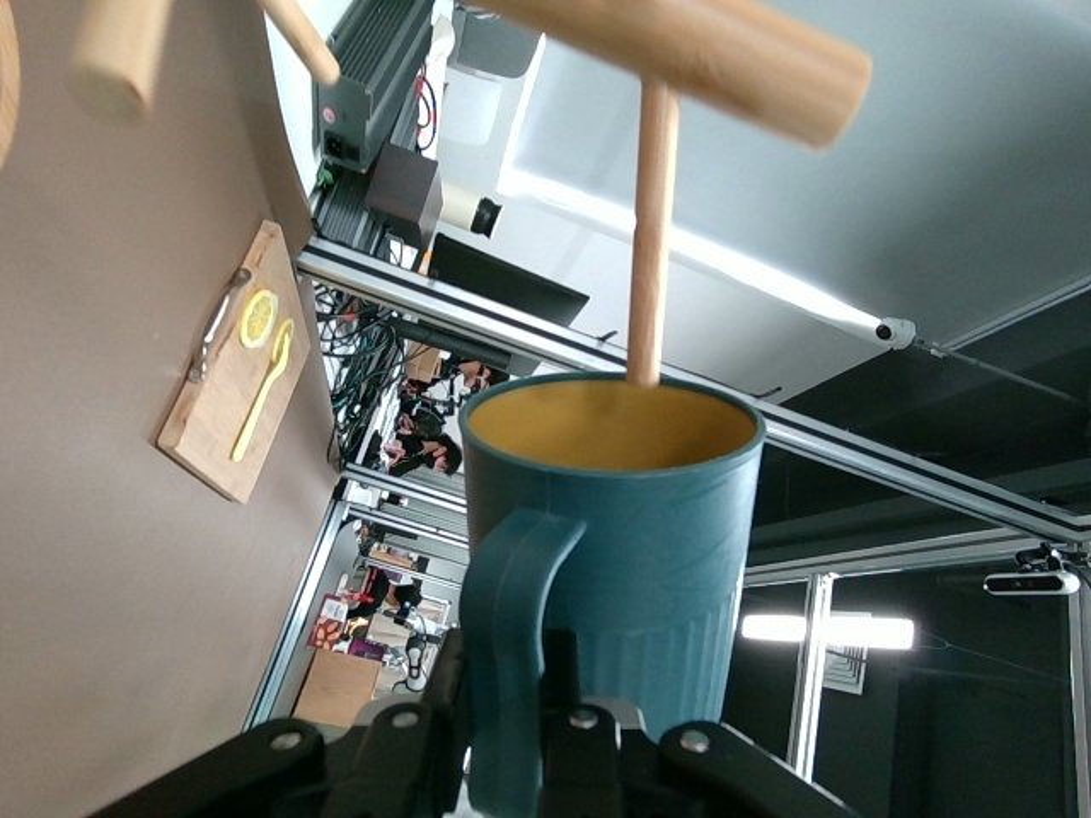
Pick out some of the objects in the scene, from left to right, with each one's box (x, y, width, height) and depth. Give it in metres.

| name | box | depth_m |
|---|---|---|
| wooden cutting board | [157, 222, 153, 281] | 0.610 |
| yellow spoon | [232, 319, 61, 143] | 0.764 |
| lemon slice | [239, 288, 39, 61] | 0.644 |

